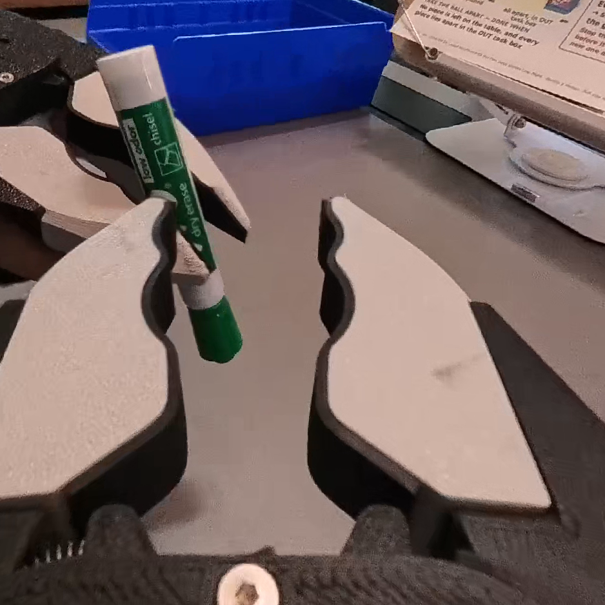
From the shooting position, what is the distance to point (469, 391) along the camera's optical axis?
8.1 cm

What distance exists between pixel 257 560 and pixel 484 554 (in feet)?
0.084

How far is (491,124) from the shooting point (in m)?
0.616

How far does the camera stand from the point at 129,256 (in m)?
0.100

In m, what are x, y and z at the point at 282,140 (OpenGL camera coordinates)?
(-0.022, 0.170, -0.518)

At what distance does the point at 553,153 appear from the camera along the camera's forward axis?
55.5 cm

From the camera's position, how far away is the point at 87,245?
0.334 feet

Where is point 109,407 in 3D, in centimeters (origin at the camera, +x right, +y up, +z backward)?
(-2.8, -1.4, -7.3)

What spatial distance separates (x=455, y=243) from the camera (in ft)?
1.403

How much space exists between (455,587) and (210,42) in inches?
17.94

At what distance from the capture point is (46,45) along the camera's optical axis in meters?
0.187

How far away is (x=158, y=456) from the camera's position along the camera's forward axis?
7.3 cm

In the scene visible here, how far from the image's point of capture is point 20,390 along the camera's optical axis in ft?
0.243

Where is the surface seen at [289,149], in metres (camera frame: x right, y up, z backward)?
(-0.015, 0.157, -0.506)
